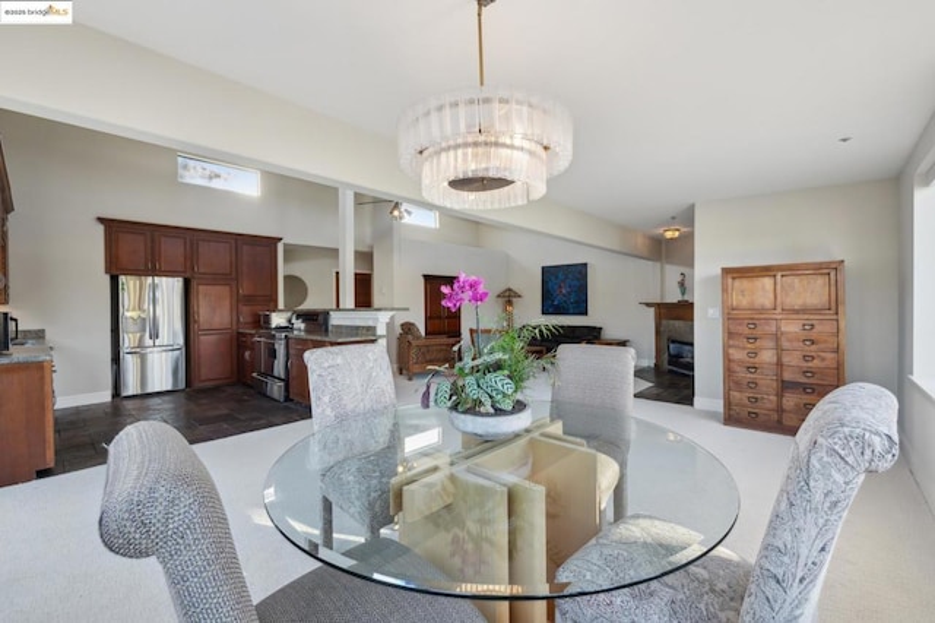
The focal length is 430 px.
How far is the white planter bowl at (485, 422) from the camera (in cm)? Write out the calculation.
Opposite edges: (452, 424), (532, 415)
Physical size ≈ 31.7 cm
Size in pixels = √((532 - 452)² + (424 - 415)²) = 81 px
Depth = focal length × physical size / size in pixels = 430 × 31.7 / 81 = 168.3 cm
